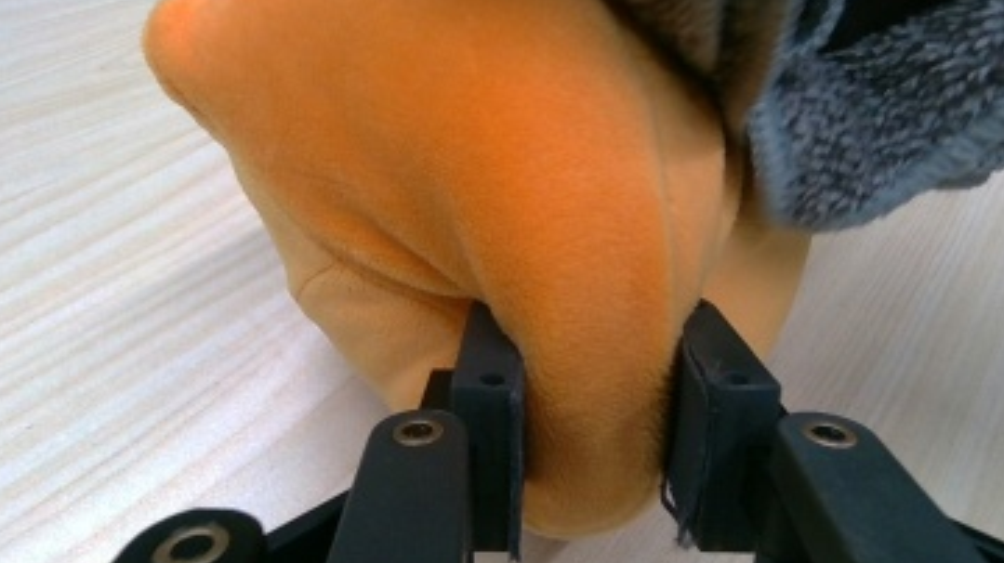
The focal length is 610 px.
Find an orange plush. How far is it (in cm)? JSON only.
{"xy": [483, 157], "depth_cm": 8.8}
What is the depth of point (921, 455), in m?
0.168
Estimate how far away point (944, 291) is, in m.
0.212
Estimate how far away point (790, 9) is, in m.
0.088
